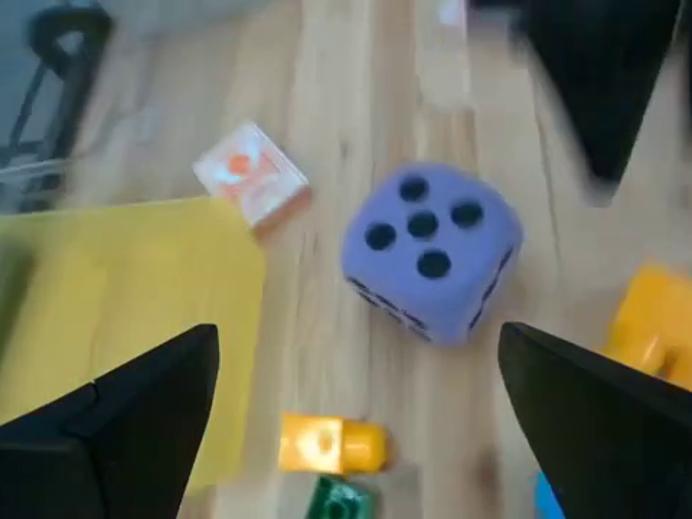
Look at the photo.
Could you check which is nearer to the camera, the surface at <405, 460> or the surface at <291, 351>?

The surface at <405, 460>.

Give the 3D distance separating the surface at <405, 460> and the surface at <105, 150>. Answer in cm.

40.1 cm.

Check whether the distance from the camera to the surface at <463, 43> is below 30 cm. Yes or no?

No.

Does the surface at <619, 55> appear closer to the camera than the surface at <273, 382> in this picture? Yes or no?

Yes.

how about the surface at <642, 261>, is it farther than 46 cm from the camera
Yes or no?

No.

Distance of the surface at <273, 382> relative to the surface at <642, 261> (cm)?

24.6 cm.

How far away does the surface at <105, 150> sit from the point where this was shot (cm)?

45.6 cm.

